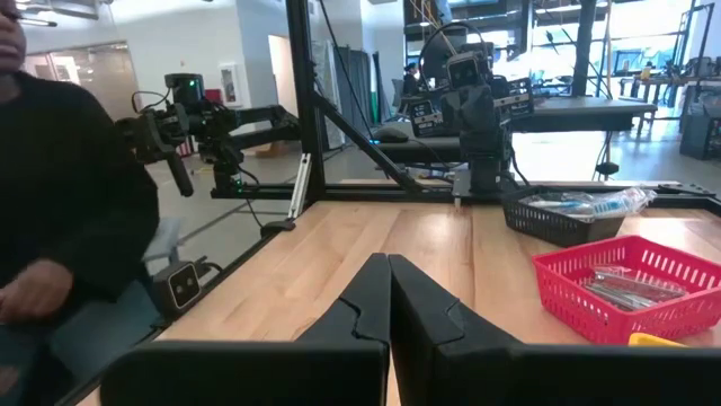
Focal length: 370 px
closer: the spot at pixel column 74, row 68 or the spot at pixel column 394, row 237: the spot at pixel column 394, row 237
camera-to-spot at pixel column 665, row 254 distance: 392 millimetres
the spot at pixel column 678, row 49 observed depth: 3945 millimetres
